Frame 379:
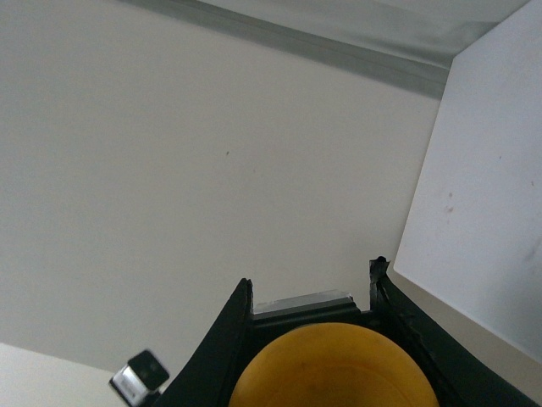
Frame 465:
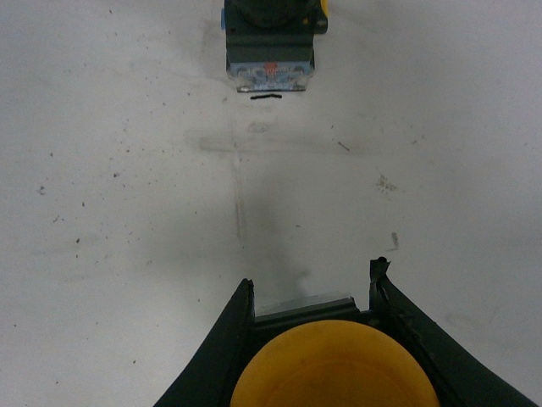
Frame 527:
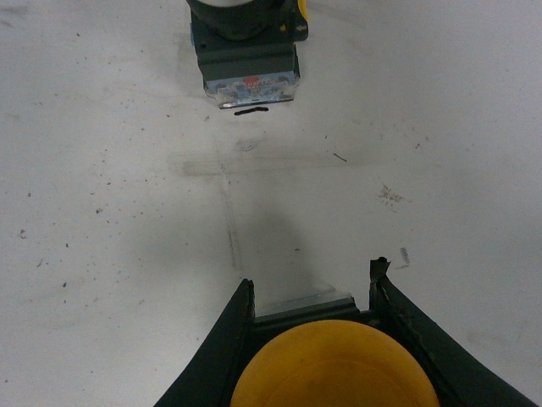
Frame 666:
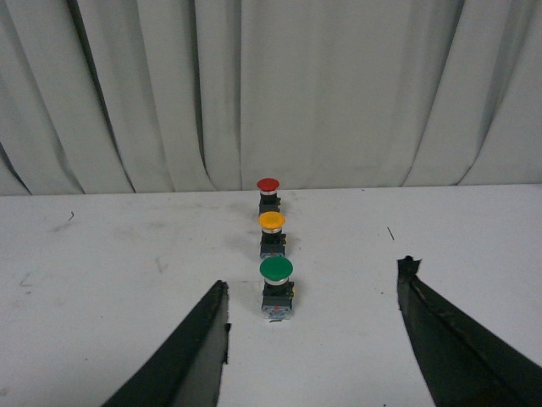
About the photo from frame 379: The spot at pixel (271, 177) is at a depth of 70.1cm.
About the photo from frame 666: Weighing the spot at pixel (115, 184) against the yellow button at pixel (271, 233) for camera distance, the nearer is the yellow button at pixel (271, 233).
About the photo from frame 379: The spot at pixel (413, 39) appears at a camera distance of 66.7cm.
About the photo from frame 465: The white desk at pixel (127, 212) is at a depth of 15.1cm.
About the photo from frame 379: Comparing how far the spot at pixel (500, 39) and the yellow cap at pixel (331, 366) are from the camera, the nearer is the yellow cap at pixel (331, 366).
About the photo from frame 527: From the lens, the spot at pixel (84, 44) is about 15.4cm away.
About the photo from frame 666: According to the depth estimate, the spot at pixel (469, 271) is 48.4cm from the camera.
